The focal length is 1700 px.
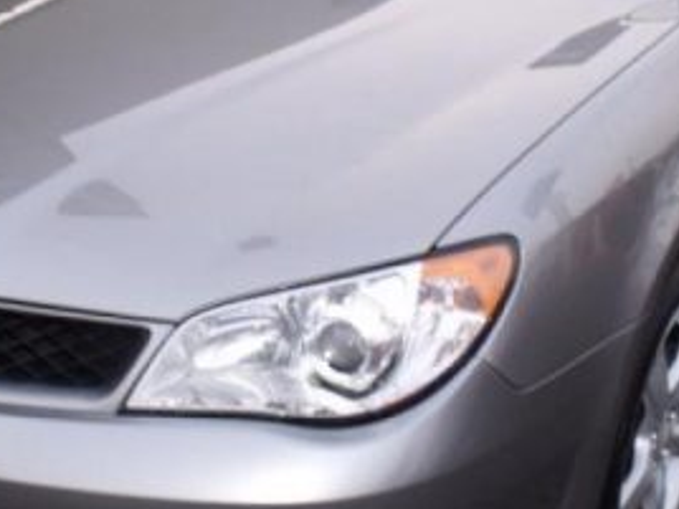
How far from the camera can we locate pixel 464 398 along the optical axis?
247 centimetres

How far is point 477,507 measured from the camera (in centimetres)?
251

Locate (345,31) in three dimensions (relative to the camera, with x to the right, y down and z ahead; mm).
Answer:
(12, -416, 3151)

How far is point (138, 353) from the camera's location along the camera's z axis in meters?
2.41

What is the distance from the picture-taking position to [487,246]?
2534mm

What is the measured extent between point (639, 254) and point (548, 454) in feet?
1.31

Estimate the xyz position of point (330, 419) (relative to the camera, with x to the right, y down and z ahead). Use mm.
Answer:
(-13, 230, 2413)

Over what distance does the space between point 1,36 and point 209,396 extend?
3.54ft

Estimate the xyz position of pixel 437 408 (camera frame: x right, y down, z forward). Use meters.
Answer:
(0.14, 0.22, 2.45)

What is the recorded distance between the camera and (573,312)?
2.63m

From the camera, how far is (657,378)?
3096mm

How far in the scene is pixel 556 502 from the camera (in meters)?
2.67

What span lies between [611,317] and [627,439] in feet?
0.90

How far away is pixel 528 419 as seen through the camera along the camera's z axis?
2.55 m

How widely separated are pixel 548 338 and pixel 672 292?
45 cm

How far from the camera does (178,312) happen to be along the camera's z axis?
2.41m

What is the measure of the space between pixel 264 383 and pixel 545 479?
0.49 m
